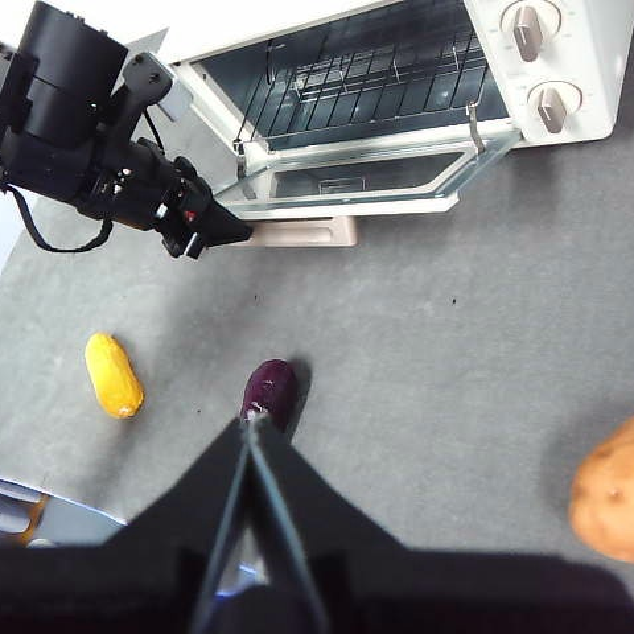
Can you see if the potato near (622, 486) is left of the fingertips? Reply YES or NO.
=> NO
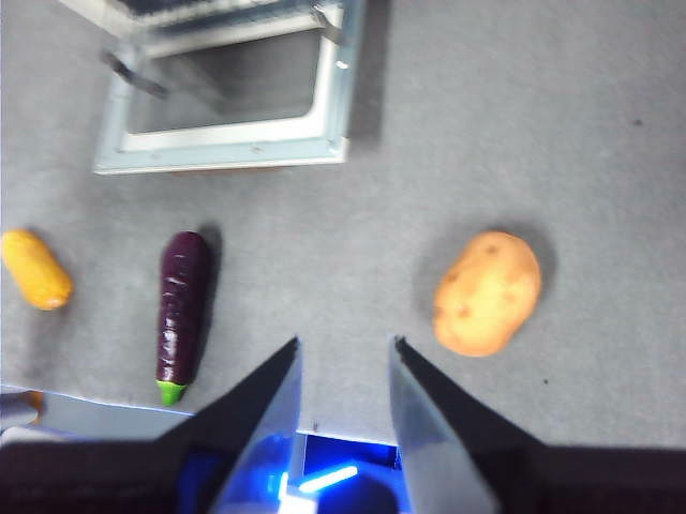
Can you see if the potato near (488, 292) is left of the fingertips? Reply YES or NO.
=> NO
